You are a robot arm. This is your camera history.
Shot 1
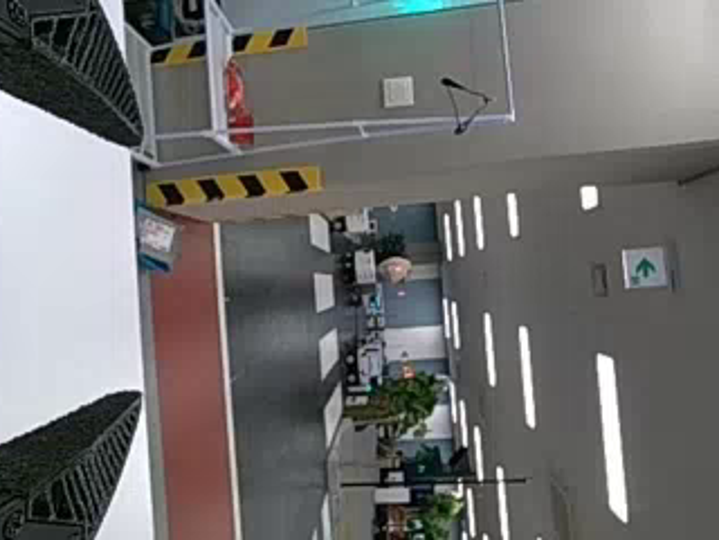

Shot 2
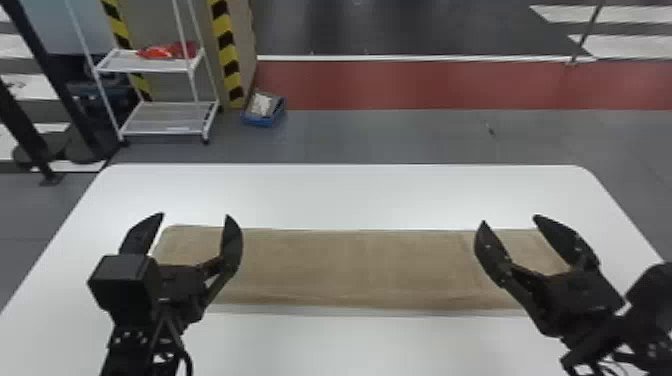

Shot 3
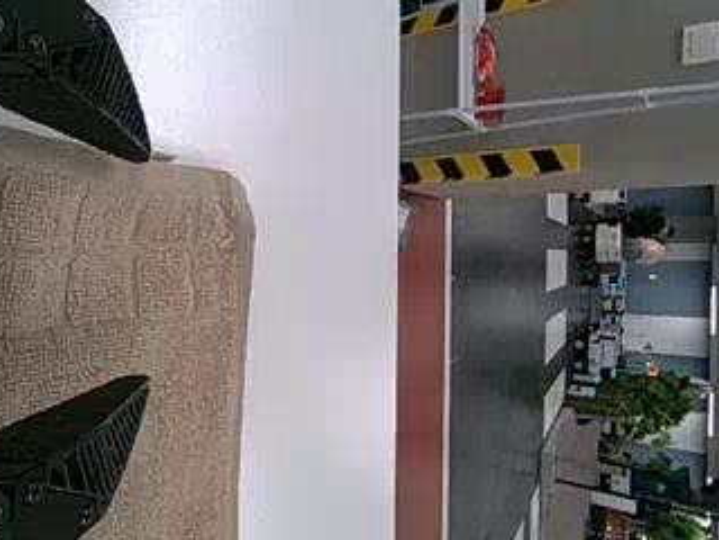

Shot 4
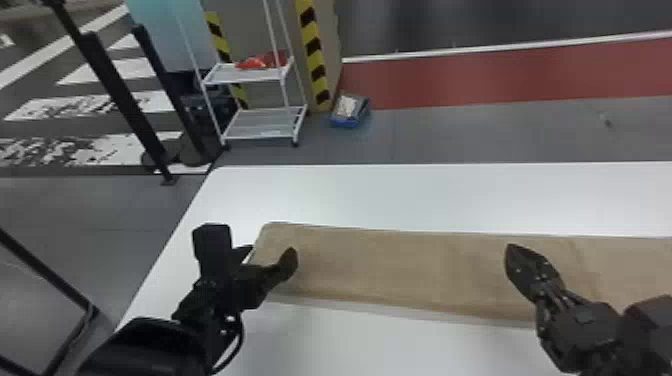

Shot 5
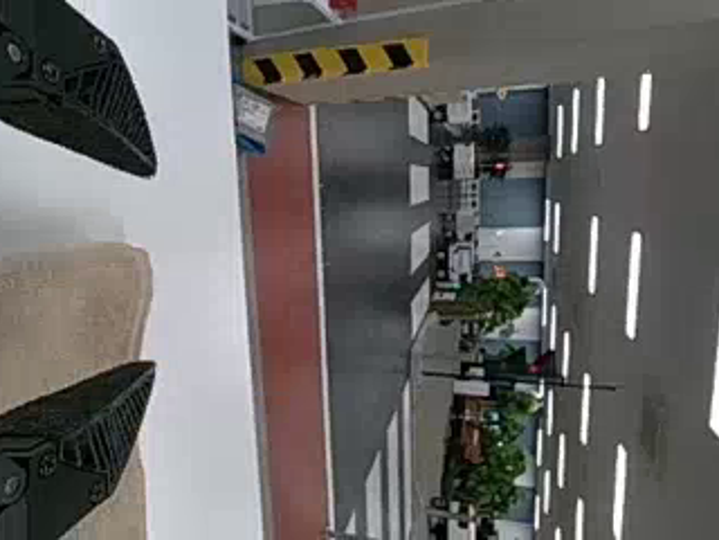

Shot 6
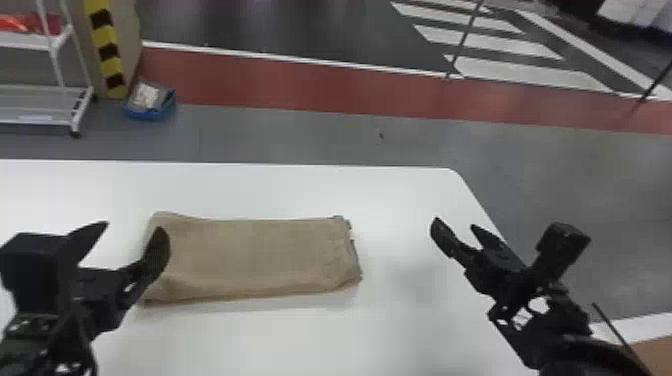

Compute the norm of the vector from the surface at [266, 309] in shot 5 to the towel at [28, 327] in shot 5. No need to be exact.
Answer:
2.3 m.
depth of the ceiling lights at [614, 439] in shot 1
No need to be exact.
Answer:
3.8 m.
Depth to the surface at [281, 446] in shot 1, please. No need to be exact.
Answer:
4.4 m.
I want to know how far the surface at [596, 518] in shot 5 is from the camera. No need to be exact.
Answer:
7.0 m.
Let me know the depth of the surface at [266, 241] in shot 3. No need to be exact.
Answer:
0.3 m.
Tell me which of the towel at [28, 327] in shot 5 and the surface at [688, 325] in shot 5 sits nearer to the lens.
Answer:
The towel at [28, 327] in shot 5.
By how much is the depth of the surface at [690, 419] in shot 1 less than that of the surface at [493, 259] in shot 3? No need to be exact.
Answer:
1.2 m.
